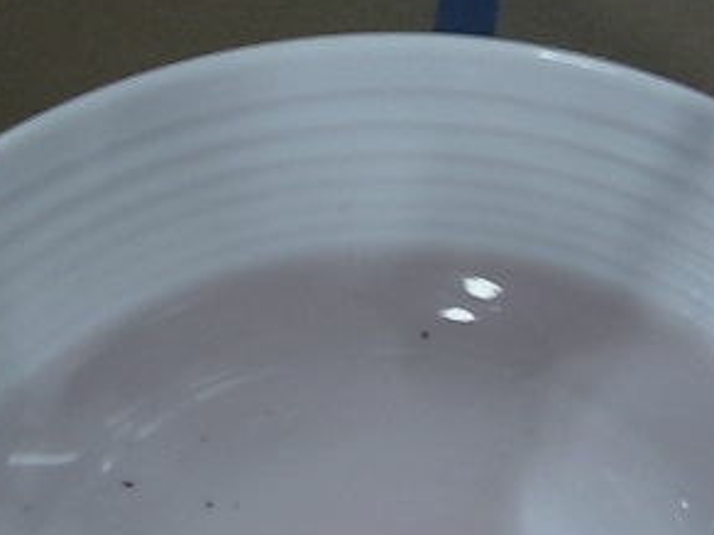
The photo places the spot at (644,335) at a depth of 7 inches.
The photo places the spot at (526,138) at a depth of 6 inches.
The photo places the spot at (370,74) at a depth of 6 inches.
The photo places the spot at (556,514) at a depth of 7 inches.
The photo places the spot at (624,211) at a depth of 6 inches.
